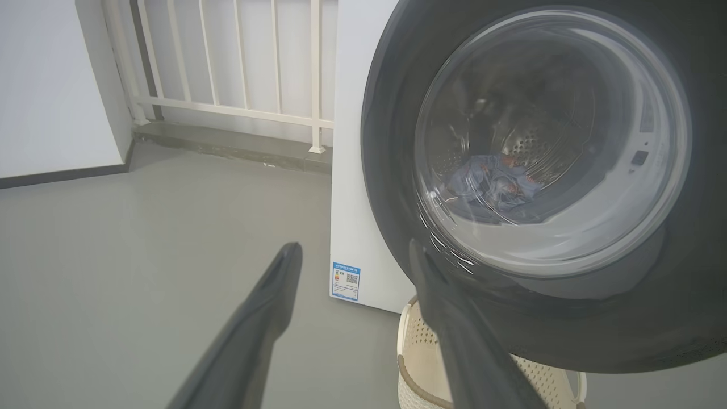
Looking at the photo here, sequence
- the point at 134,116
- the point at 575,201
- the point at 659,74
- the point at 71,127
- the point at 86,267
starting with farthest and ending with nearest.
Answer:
the point at 134,116, the point at 71,127, the point at 86,267, the point at 575,201, the point at 659,74

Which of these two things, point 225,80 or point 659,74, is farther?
point 225,80

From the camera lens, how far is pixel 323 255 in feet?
2.863

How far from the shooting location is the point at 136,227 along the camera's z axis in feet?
3.001

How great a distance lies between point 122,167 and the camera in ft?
4.132

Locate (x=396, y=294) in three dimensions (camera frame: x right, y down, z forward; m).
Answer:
(0.074, 0.177, 0.643)

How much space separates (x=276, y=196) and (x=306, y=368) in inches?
29.88

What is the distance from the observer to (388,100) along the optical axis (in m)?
0.422

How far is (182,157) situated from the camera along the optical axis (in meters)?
1.458

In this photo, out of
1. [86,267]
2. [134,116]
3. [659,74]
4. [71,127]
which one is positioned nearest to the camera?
[659,74]

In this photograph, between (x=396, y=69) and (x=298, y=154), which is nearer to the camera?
(x=396, y=69)

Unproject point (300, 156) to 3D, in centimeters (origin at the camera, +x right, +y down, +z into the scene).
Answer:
(-30.2, -29.4, 132.0)

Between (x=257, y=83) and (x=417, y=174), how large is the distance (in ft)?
3.622

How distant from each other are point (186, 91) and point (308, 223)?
0.987 metres

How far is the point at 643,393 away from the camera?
0.558m

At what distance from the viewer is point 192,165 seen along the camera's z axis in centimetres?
138.4

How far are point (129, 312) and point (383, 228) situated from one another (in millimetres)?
628

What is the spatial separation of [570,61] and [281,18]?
1.131 meters

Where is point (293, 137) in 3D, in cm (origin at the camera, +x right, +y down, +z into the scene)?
(-36.0, -41.6, 142.0)

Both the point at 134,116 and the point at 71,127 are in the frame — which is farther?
the point at 134,116

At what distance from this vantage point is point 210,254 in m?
0.831

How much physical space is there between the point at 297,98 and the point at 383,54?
0.977 meters

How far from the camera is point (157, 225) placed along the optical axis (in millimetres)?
938
